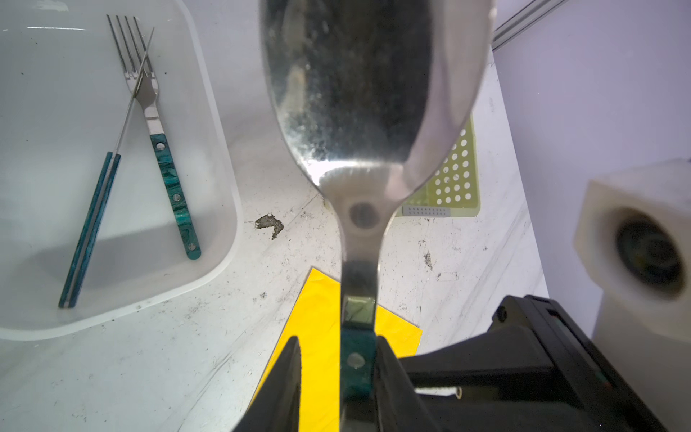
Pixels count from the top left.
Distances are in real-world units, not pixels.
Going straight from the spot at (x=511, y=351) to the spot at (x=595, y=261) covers 4.7 cm.
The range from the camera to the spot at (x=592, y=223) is 7.1 cm.
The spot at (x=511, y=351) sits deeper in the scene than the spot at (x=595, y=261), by 2.5 cm.
